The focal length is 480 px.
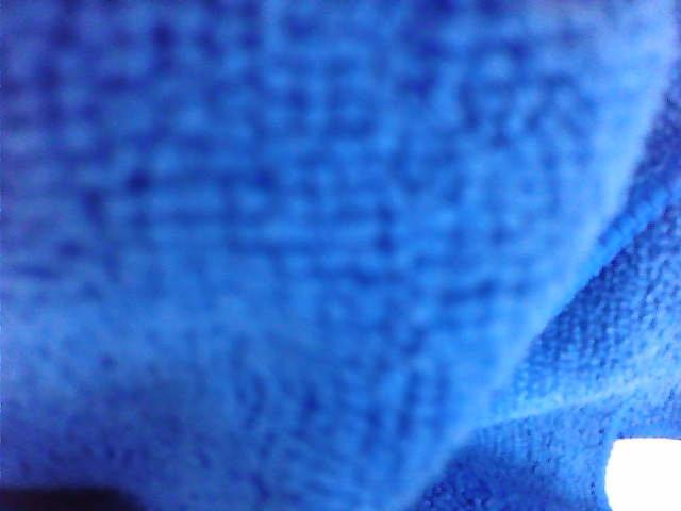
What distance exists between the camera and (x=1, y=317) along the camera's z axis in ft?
0.197
